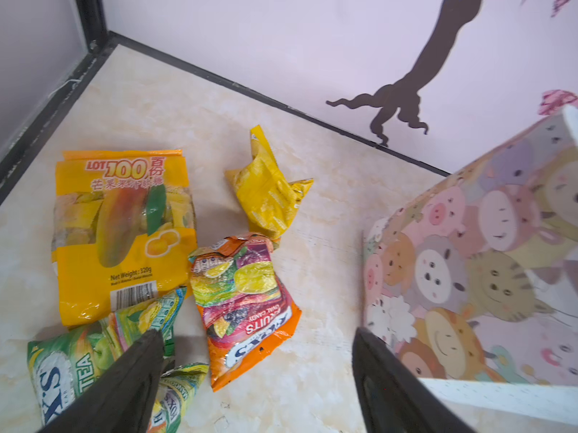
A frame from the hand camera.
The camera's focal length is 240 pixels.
Operator: Going by the picture, should the yellow packet seen at x=124, y=215 be shifted right or left to make it less off-centre?
1: left 2: right
Robot: 2: right
Operator: If the green packet seen at x=68, y=359 were knocked straight sideways toward the farther of the photo's left and right edges, which edge would it head for, left or right?
1: left 2: right
Robot: 2: right
